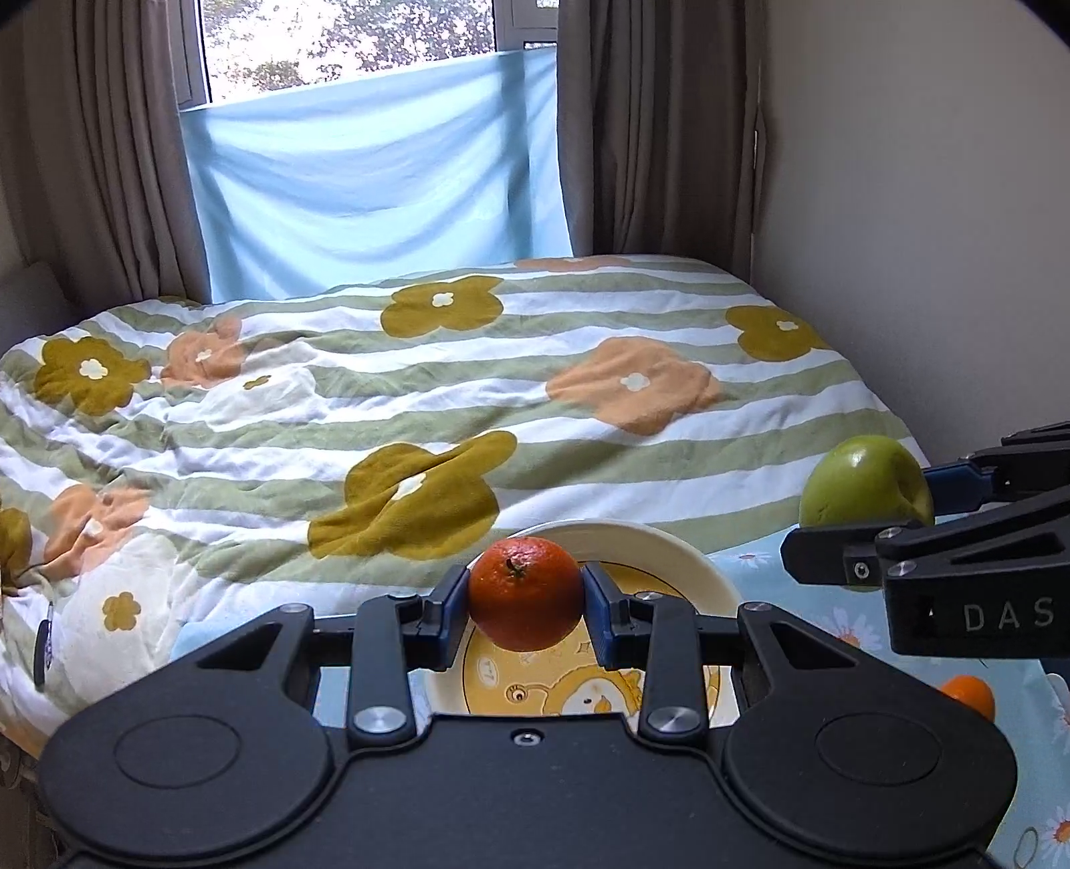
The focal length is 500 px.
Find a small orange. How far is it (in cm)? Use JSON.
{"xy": [525, 586], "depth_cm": 12.6}
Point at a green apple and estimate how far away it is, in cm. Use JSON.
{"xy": [871, 478], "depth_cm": 12.3}
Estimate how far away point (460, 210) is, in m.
1.308
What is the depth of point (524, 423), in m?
0.734
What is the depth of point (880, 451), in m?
0.126
